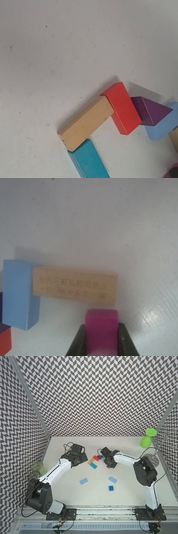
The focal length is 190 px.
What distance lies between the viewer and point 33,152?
21.3 cm

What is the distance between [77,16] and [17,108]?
14.2 cm

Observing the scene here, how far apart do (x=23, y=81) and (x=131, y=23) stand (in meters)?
0.19

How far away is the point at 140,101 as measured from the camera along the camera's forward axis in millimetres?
278

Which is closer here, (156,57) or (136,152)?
(136,152)

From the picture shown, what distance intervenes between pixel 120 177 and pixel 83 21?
0.21 metres

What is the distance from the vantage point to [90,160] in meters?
0.24

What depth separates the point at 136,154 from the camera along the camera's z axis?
0.30m

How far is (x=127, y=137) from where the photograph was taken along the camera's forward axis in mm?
293

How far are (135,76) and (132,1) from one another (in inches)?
4.26

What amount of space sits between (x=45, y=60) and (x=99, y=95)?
0.283 feet

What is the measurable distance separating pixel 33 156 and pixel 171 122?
20.8 centimetres

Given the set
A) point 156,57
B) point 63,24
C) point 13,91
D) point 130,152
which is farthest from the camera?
point 156,57

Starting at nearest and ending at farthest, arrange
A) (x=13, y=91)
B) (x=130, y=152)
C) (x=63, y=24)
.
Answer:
(x=13, y=91) → (x=63, y=24) → (x=130, y=152)

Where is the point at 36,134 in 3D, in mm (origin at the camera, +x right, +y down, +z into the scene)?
(-62, 51, 217)

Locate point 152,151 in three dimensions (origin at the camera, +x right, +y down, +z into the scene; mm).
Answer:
(88, 86, 316)

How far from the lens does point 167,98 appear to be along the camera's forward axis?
34.2 cm

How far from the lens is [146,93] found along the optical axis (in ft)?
1.04

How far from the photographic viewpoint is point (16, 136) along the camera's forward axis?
0.668 ft

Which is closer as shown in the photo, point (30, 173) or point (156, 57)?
point (30, 173)

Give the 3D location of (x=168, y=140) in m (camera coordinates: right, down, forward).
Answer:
(0.114, 0.075, 0.335)

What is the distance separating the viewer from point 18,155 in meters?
0.20

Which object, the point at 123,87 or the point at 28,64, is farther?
the point at 123,87
